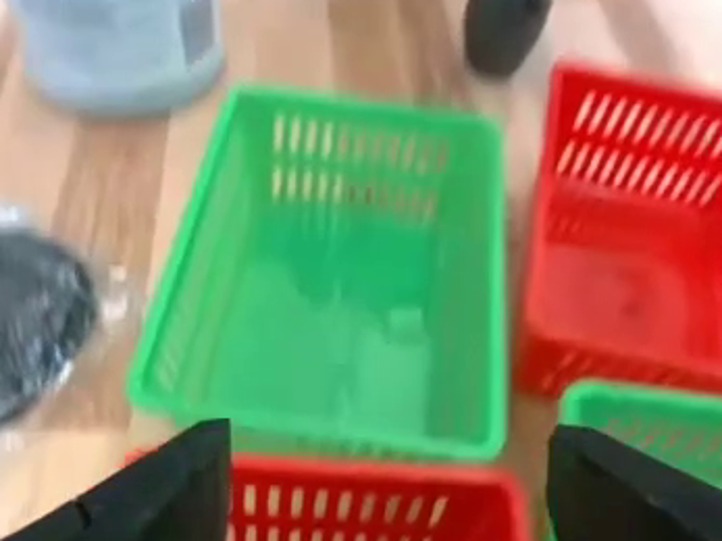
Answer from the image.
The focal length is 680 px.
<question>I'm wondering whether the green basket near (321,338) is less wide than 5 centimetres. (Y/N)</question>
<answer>N</answer>
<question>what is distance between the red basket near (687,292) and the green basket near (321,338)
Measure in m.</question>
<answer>0.169 metres</answer>
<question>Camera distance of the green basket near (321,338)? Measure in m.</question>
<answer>0.282 metres</answer>
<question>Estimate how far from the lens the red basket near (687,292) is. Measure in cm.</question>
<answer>30.6 centimetres</answer>
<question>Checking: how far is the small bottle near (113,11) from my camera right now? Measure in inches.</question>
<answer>11.9 inches</answer>
